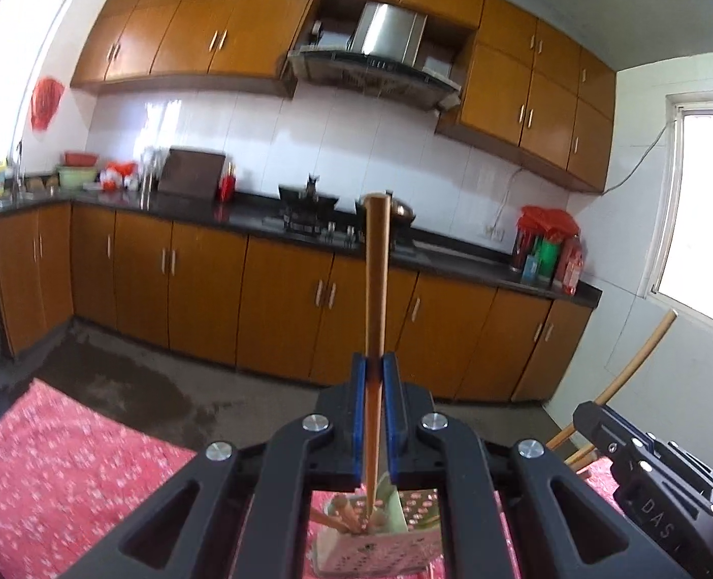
Prompt: Looking at this photo, what's the depth of the spot at pixel (499, 416) (metres)?
Response: 1.61

Prompt: From the camera's point of view, which is nearer: the spot at pixel (515, 350) or the spot at pixel (236, 406)?
Response: spot at pixel (236, 406)

Prompt: The spot at pixel (603, 247) vs the spot at pixel (516, 52): is the first one farther from the camera? Answer yes or no.
Response: Yes

Prompt: Compare the depth of the spot at pixel (158, 290) and the spot at pixel (385, 99); which is closer to the camera?
Response: spot at pixel (158, 290)

Prompt: Taking depth into account, what's the distance between the spot at pixel (603, 247) and the spot at pixel (499, 416) (metres)?
Response: 1.25

Prompt: What is the direct line distance between the spot at pixel (158, 290) and the spot at pixel (516, 52) (metres)?
Response: 2.33

